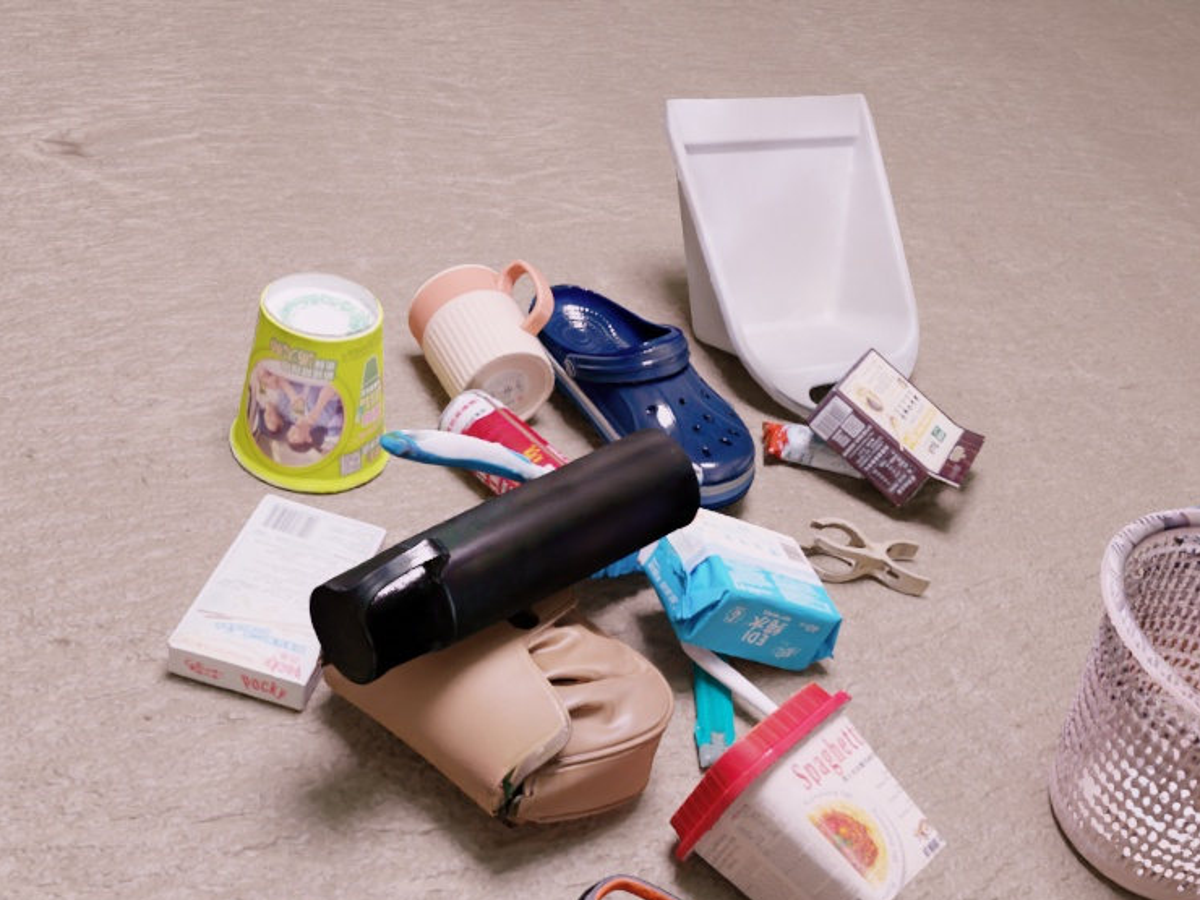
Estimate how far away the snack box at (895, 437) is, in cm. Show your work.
Edge pixels: (835, 383), (961, 485)
Actual span parallel to the image plane ≈ 13.2 cm
Span in the image = √((961 − 835)² + (485 − 383)²) = 162 px
Focal length ≈ 1490 px
Depth = focal length × actual span ÷ span in the image = 1490 × 13.2 ÷ 162 = 121.4 cm
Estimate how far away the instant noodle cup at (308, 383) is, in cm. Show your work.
Edge pixels: (308, 273), (308, 493)
Actual span parallel to the image plane ≈ 15.4 cm
Span in the image = 493 − 273 = 220 px
Depth = focal length × actual span ÷ span in the image = 1490 × 15.4 ÷ 220 = 104.3 cm
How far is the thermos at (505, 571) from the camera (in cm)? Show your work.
Edge pixels: (319, 643), (695, 468)
Actual span parallel to the image plane ≈ 23.7 cm
Span in the image = √((695 − 319)² + (643 − 468)²) = 415 px
Depth = focal length × actual span ÷ span in the image = 1490 × 23.7 ÷ 415 = 85.1 cm
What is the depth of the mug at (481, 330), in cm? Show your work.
Edge pixels: (520, 260), (520, 418)
Actual span parallel to the image plane ≈ 12.2 cm
Span in the image = 418 − 260 = 158 px
Depth = focal length × actual span ÷ span in the image = 1490 × 12.2 ÷ 158 = 115.1 cm
